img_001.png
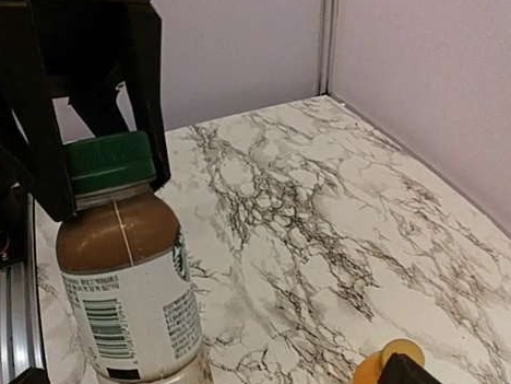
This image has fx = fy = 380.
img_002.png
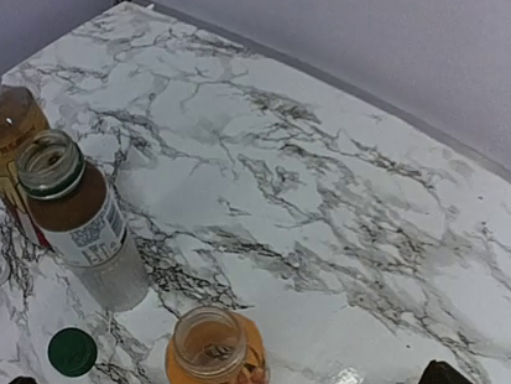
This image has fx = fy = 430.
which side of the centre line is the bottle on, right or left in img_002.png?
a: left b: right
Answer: a
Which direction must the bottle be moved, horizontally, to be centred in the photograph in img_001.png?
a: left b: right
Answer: b
